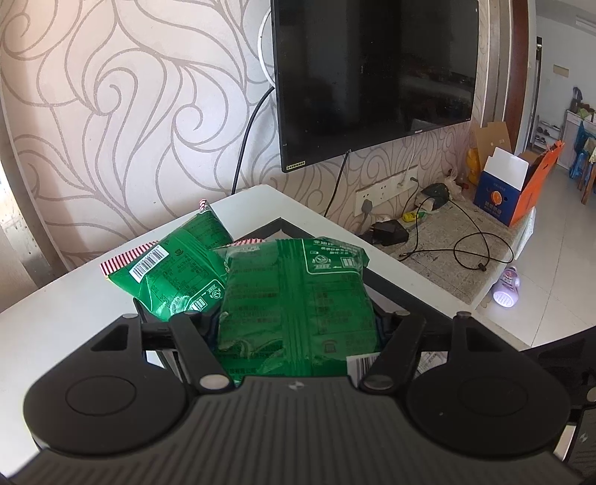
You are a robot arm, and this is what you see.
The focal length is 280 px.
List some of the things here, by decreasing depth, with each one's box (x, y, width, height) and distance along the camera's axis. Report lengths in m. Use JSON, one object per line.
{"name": "purple plastic bottle", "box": [491, 266, 29, 42], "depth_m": 1.193}
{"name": "yellow plastic bag", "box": [466, 148, 15, 38], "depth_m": 1.182}
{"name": "white power strip", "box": [354, 165, 64, 51], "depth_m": 0.902}
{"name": "black power adapter", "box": [360, 219, 49, 27], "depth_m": 0.876}
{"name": "black flat-screen television", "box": [272, 0, 206, 172], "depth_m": 0.488}

